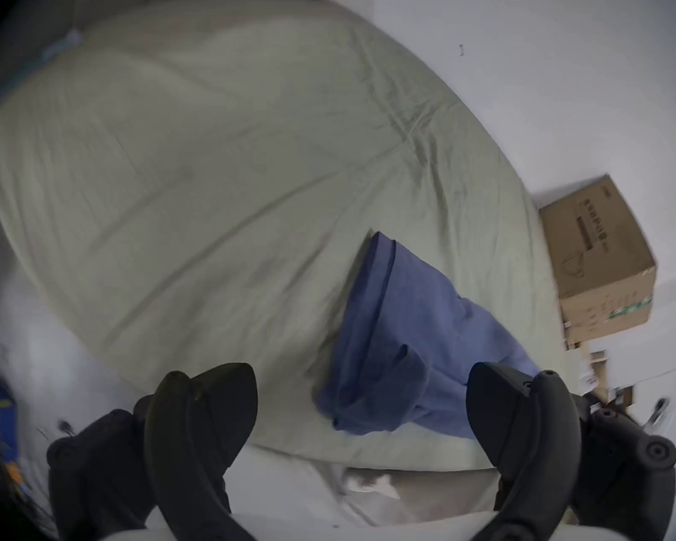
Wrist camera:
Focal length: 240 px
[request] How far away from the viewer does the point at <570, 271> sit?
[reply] From where the picture was taken, the point at <570, 271> is about 70.6 centimeters away.
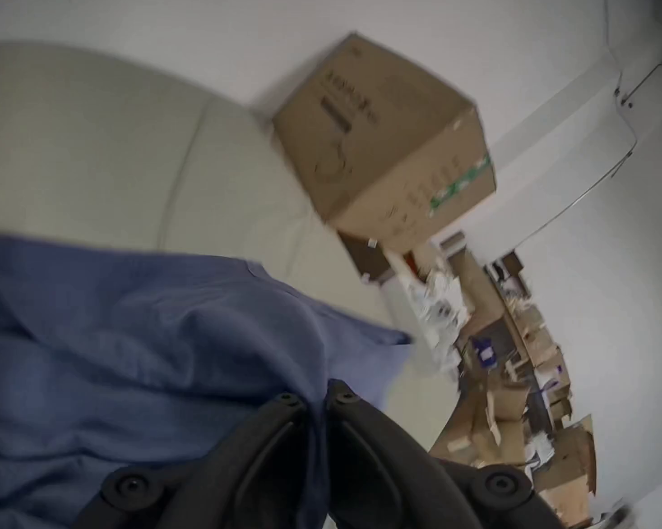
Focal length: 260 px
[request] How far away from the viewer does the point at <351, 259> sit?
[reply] From where the picture was taken, the point at <351, 259> is about 68.9 centimeters away.
